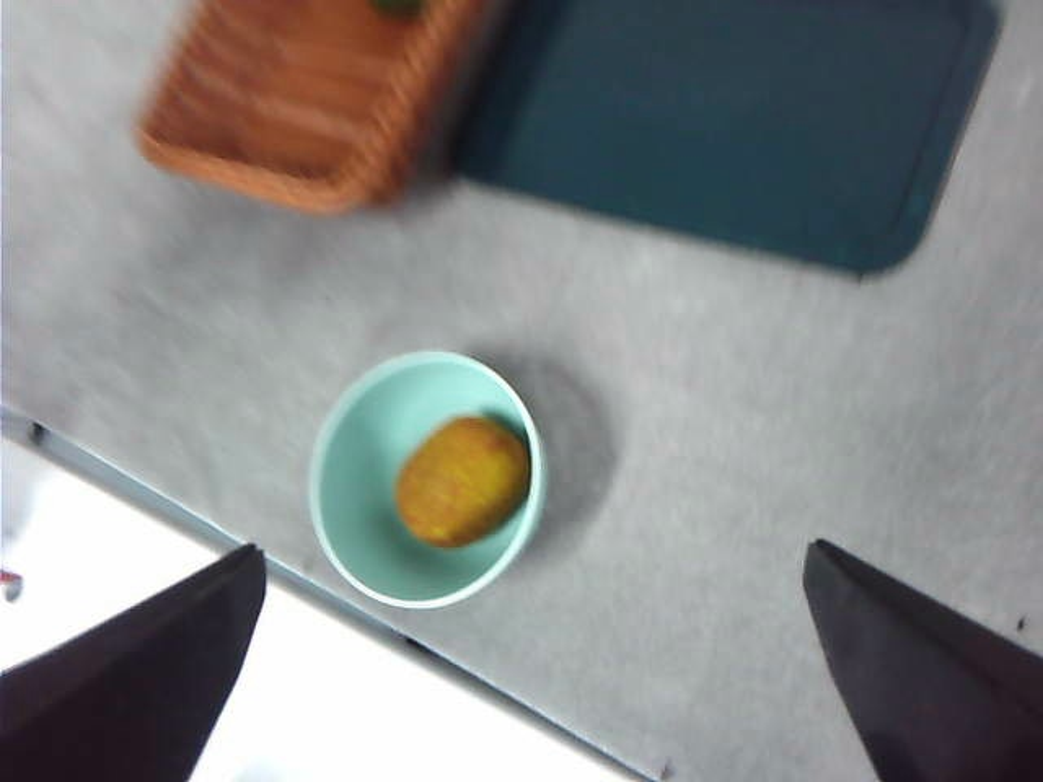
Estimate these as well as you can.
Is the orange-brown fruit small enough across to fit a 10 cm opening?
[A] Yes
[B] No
A
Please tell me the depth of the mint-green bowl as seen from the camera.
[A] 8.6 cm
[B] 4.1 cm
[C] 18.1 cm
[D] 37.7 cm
D
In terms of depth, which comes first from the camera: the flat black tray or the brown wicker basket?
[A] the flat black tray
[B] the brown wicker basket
A
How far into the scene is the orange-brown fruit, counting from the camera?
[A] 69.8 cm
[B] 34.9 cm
B
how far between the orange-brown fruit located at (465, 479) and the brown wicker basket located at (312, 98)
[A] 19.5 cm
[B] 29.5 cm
B
